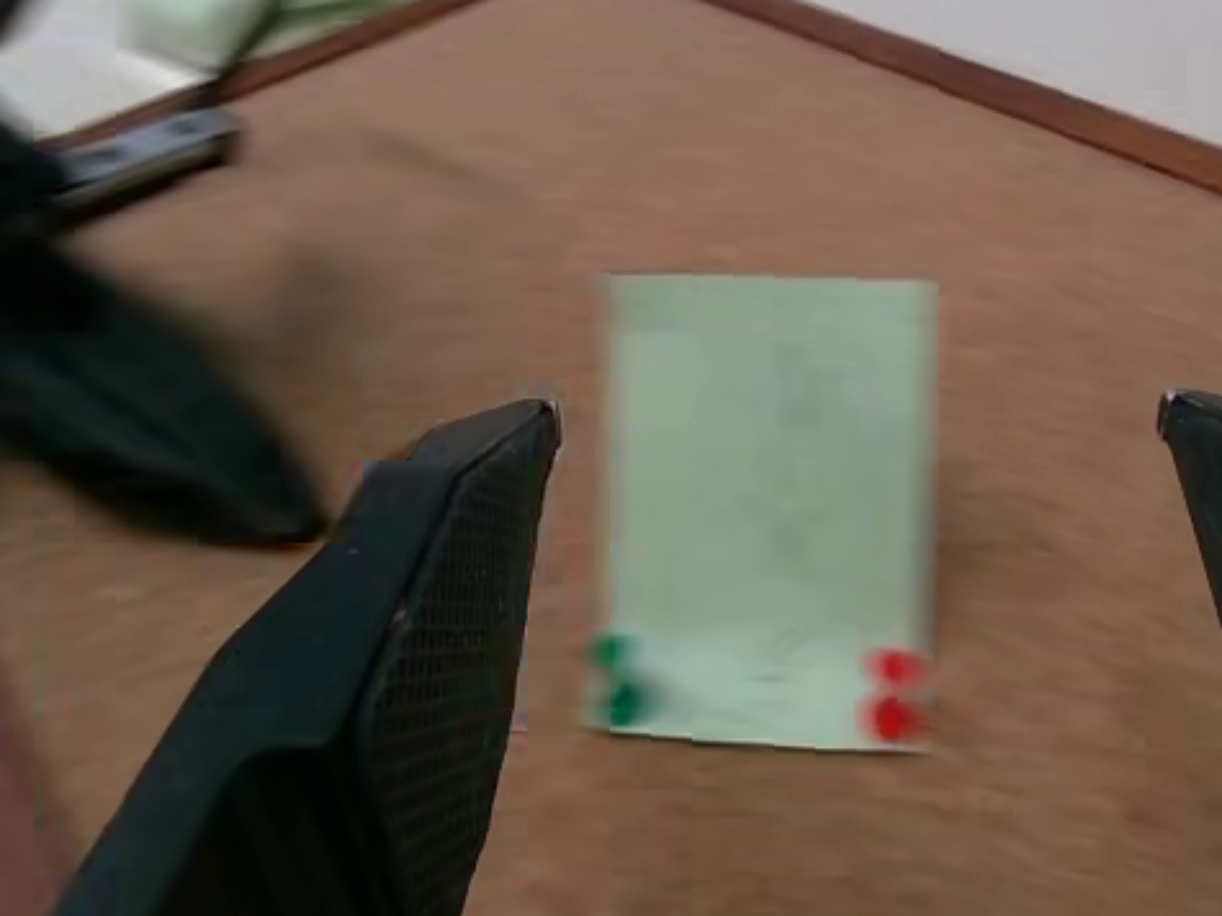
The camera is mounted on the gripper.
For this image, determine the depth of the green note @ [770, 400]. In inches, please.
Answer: 6.2
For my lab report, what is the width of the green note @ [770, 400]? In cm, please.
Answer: 5.1
